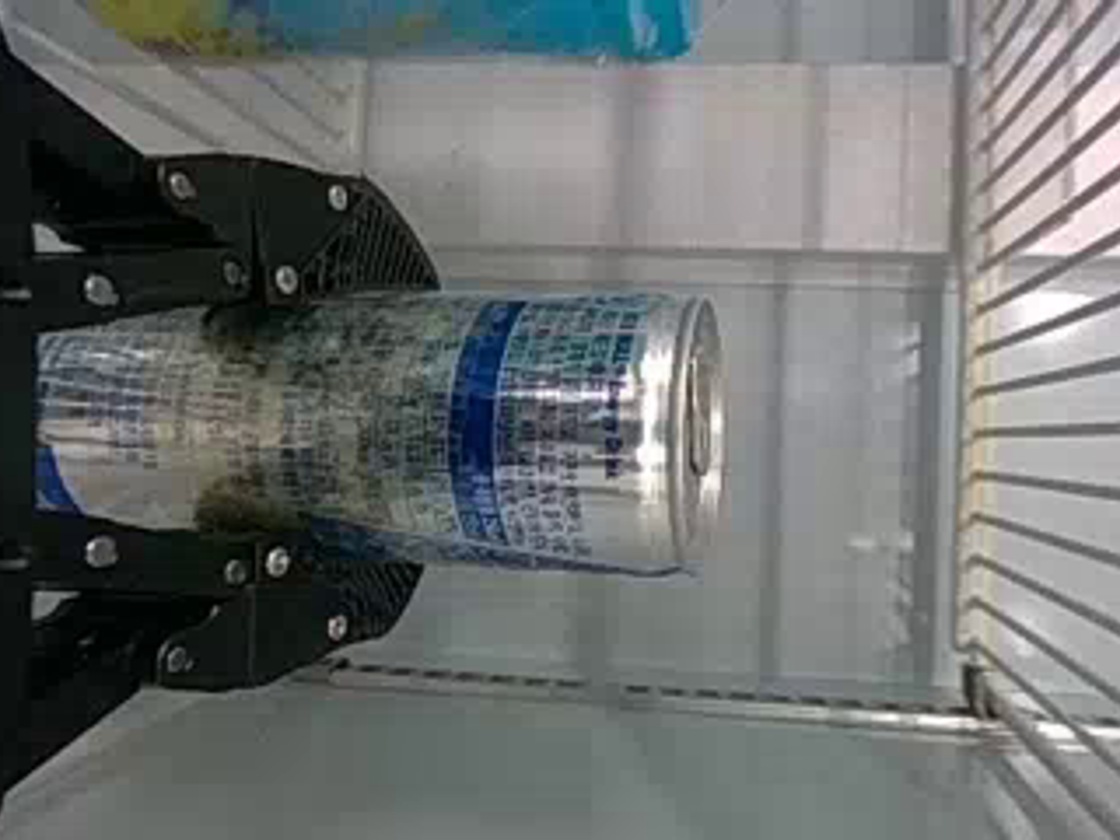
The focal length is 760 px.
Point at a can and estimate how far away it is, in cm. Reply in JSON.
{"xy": [421, 428], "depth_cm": 13.1}
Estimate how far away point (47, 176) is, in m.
0.10
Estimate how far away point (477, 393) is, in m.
0.13
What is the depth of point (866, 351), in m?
0.34
